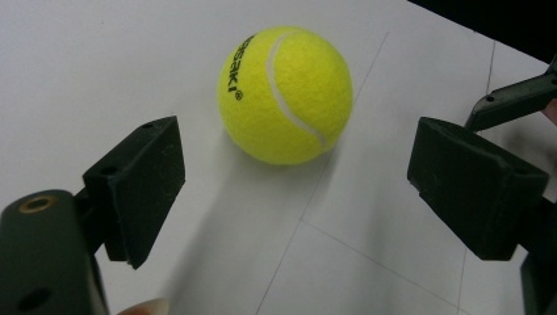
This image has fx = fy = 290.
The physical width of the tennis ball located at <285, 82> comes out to 6.0 centimetres.
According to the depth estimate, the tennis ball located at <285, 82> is 11.3 centimetres from the camera.
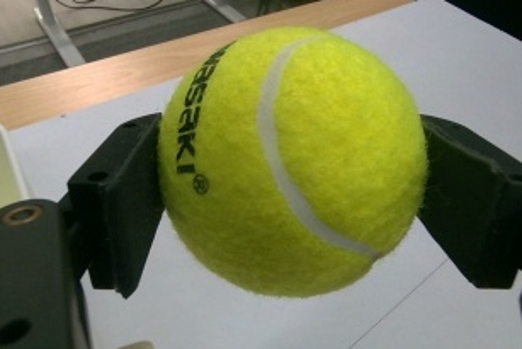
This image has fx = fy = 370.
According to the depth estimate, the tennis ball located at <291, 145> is 7.4 centimetres from the camera.
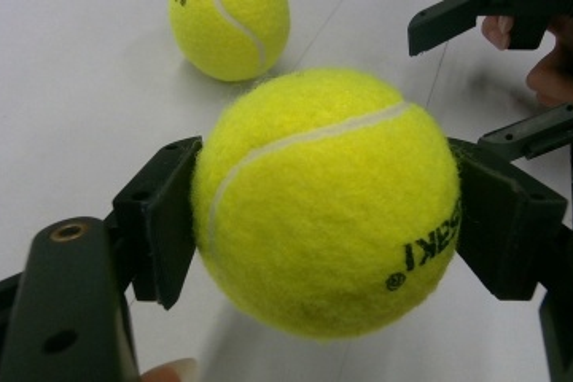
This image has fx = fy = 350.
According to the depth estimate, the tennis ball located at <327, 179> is 6.7 centimetres from the camera.
